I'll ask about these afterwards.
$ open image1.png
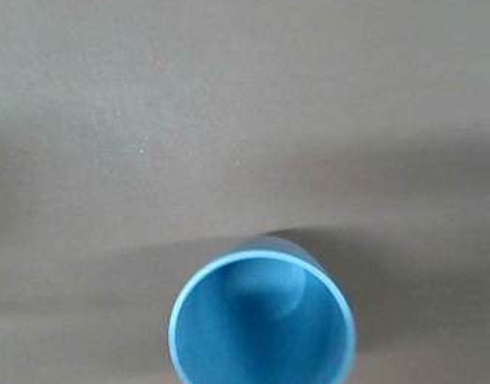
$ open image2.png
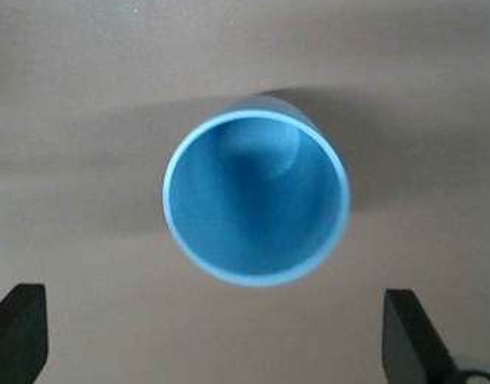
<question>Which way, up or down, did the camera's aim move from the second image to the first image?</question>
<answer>up</answer>
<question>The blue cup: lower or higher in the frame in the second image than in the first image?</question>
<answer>higher</answer>
